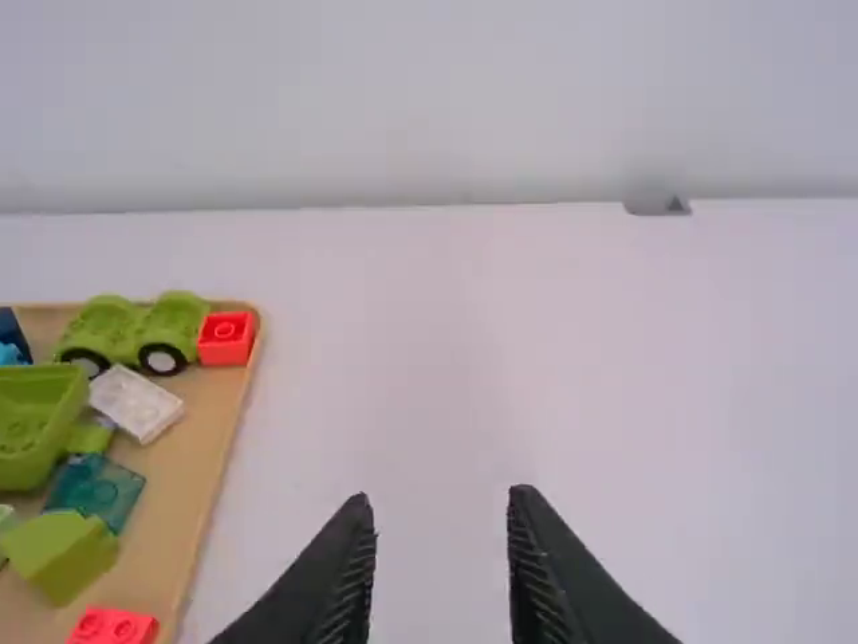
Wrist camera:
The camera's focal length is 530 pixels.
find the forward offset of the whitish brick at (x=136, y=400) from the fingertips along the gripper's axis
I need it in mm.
199
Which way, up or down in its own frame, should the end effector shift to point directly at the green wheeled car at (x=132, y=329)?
down
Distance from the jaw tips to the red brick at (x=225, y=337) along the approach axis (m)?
0.245
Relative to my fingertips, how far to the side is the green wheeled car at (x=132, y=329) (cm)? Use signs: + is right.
-21.1
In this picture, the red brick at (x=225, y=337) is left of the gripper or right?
left
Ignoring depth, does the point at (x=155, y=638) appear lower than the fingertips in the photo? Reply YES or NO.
YES
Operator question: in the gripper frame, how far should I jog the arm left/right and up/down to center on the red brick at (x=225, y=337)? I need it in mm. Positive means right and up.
(-146, -89)
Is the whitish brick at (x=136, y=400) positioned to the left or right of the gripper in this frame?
left
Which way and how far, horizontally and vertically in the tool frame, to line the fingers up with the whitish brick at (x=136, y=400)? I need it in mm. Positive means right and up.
(-189, -109)
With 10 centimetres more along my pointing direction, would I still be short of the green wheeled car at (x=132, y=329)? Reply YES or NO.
YES
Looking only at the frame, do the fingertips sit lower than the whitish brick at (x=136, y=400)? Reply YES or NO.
YES
